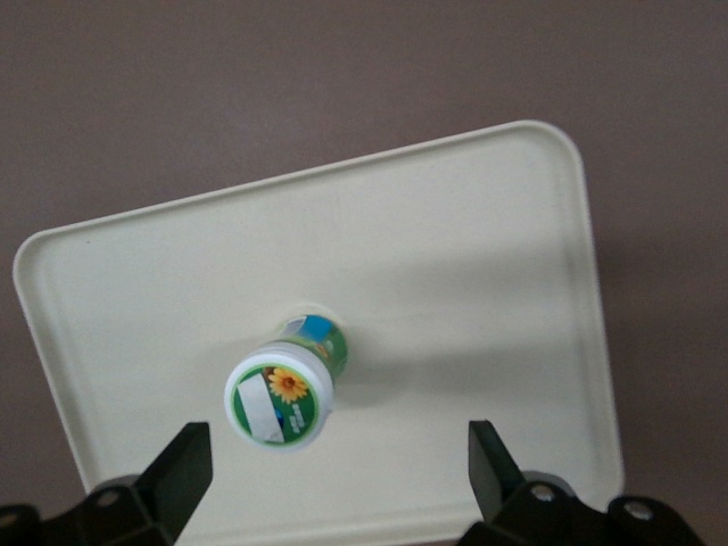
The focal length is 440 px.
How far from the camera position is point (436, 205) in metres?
0.280

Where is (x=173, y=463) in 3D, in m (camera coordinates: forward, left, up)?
(0.112, 0.051, -0.049)

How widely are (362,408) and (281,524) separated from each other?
11.6cm

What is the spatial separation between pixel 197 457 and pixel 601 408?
0.869 ft

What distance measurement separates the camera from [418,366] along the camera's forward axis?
0.299 metres

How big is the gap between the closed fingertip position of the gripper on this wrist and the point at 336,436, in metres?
0.172

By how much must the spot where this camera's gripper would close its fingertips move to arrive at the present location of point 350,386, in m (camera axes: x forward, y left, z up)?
(0.151, 0.003, -0.025)

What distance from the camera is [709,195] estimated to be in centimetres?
26.6

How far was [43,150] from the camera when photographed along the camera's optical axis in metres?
0.301

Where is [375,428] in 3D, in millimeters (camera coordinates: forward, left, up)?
(310, -5, -109)

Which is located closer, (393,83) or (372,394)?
(393,83)

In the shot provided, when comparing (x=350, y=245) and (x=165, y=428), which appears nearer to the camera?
(x=350, y=245)

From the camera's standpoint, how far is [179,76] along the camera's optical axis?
28.5 centimetres

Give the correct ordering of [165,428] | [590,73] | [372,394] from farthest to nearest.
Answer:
[165,428] → [372,394] → [590,73]

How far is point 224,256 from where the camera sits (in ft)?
0.983

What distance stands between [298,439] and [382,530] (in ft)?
0.490

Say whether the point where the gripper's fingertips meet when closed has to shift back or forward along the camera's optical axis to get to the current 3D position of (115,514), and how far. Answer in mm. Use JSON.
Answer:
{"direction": "back", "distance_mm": 65}

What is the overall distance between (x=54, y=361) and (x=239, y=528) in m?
0.187

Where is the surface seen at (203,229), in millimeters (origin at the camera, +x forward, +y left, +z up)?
(298, 113, 30)

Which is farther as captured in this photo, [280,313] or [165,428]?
[165,428]

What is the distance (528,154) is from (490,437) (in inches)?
7.88

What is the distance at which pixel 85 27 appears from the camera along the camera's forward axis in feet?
0.936

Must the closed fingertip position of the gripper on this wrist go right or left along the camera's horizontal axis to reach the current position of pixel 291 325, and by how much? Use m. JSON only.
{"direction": "left", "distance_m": 0.042}

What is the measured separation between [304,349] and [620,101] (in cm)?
23.7

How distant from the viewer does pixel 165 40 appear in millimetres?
282

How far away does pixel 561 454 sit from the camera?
0.299m

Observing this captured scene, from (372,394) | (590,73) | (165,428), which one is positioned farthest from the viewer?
(165,428)
